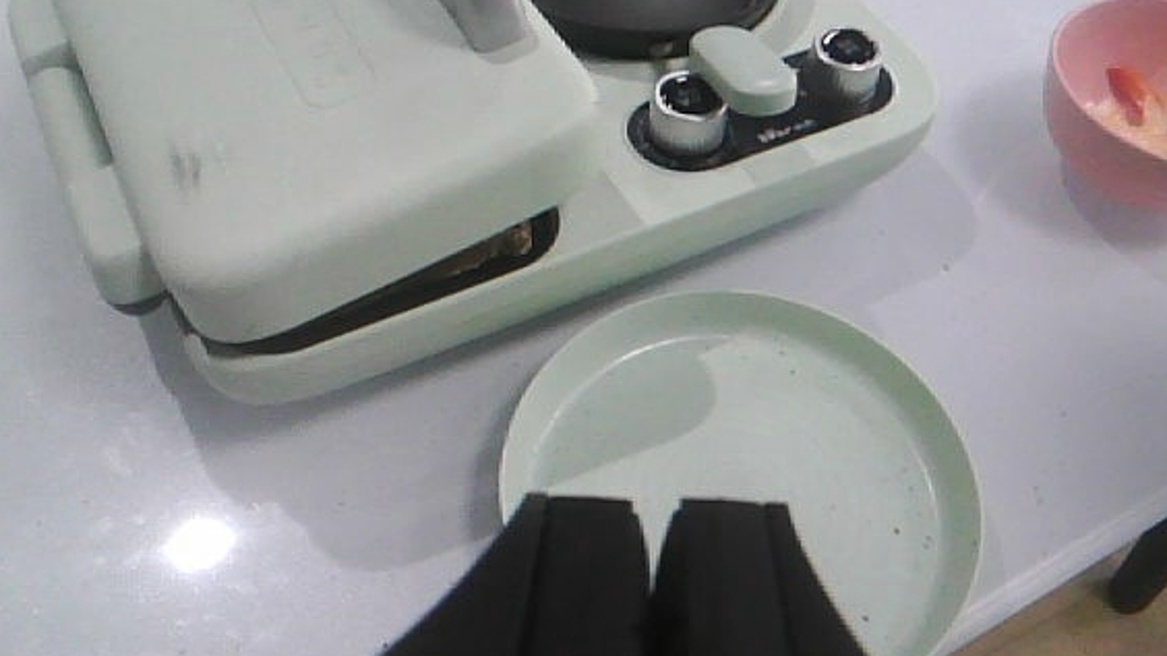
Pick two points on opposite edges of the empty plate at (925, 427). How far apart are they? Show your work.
Actual span ≈ 18.4 cm
Opposite edges: (544, 366), (979, 547)
Span in pixels = √((979 − 544)² + (547 − 366)²) = 471 px
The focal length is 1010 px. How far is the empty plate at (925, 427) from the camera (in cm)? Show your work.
Depth = focal length × actual span ÷ span in pixels = 1010 × 18.4 ÷ 471 = 39.5 cm
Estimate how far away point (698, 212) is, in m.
0.426
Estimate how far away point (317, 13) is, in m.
0.397
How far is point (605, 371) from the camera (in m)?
0.434
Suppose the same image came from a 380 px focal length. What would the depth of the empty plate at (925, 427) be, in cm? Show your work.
Depth = focal length × actual span ÷ span in pixels = 380 × 18.4 ÷ 471 = 14.8 cm
